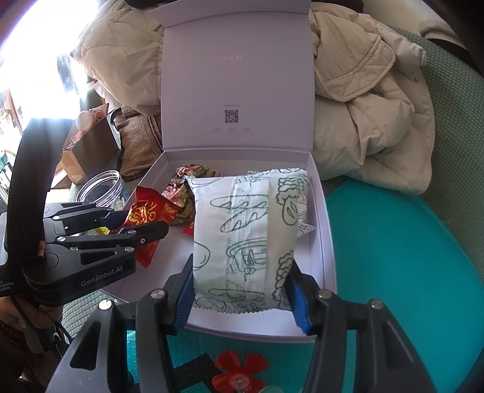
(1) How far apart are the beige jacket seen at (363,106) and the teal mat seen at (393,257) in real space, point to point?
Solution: 21.9 cm or so.
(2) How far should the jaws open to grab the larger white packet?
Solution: Maybe 5.3 cm.
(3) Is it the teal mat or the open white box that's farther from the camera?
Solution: Looks like the teal mat.
